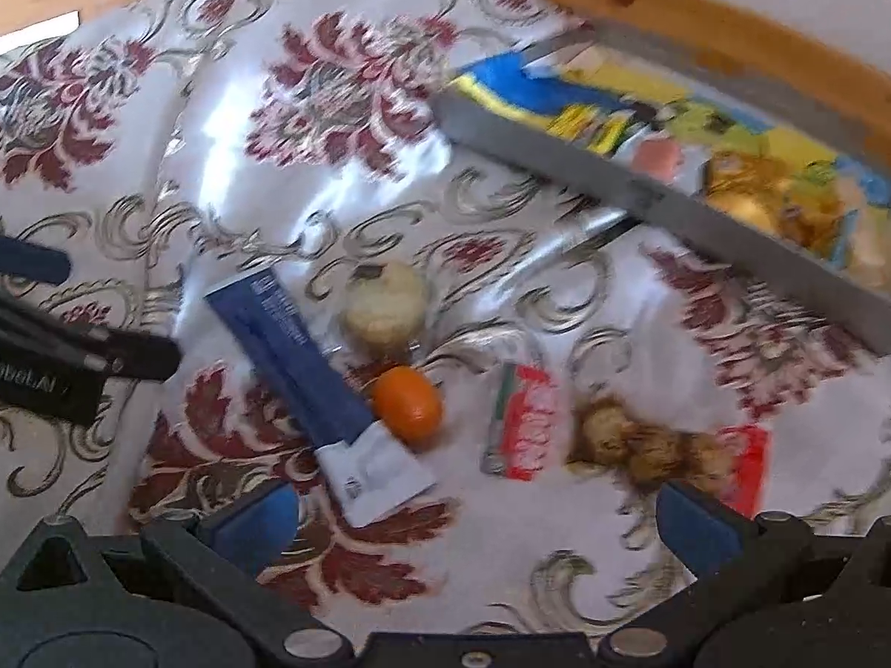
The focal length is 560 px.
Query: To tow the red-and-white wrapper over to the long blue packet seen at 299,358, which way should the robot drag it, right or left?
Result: Left.
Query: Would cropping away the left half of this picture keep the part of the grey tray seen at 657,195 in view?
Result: Yes.
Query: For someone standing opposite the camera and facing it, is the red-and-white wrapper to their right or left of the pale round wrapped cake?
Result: Left.
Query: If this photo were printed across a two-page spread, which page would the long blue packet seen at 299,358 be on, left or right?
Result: Left.
